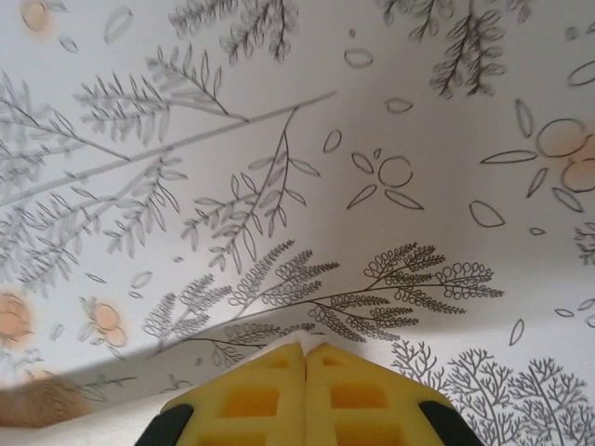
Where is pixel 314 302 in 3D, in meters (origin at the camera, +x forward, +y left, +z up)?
(0.104, -0.004, -0.023)

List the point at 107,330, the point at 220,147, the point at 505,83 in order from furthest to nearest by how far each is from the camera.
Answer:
the point at 107,330 → the point at 220,147 → the point at 505,83

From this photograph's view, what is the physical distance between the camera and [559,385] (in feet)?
0.301

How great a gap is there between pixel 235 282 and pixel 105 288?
49mm

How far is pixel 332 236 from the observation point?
0.099 metres

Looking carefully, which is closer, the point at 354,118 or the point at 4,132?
the point at 354,118

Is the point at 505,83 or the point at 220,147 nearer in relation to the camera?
the point at 505,83

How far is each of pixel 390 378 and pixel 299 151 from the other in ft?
0.191

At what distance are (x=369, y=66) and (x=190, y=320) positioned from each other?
0.299ft

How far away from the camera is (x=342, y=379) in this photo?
7.1 centimetres

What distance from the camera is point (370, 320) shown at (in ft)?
0.331

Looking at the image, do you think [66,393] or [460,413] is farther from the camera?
[66,393]

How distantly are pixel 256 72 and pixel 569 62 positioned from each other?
7.2 cm

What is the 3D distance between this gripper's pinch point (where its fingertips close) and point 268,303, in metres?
0.021

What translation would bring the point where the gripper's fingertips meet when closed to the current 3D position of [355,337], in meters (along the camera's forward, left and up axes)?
(0.010, -0.015, 0.003)

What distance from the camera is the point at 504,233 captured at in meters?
0.088

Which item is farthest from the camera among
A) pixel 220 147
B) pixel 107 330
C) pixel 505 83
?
pixel 107 330

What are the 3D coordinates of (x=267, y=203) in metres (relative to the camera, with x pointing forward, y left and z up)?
(0.102, 0.009, 0.005)

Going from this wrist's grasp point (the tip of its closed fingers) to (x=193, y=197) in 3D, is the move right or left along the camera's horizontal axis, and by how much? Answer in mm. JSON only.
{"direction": "left", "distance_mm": 33}

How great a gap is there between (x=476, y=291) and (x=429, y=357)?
23 mm

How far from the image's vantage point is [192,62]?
9.9cm

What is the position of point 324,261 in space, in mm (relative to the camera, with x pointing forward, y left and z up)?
(101, -7, -11)

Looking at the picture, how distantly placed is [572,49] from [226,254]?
0.098 m

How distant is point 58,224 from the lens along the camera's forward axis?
12.2 centimetres

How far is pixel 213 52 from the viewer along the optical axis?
0.097 metres

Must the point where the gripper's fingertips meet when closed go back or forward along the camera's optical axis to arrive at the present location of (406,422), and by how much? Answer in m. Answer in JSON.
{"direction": "back", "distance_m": 0.036}

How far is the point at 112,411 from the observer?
0.132 meters
